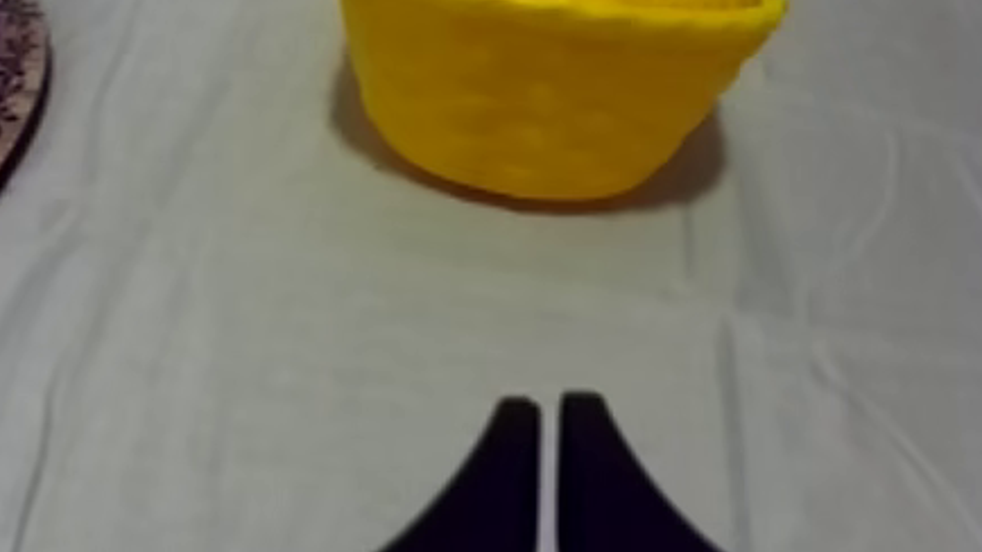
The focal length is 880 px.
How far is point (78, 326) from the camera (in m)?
0.278
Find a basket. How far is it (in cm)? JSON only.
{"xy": [557, 5], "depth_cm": 28.2}
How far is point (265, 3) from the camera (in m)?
0.424
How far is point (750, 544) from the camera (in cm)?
28.6
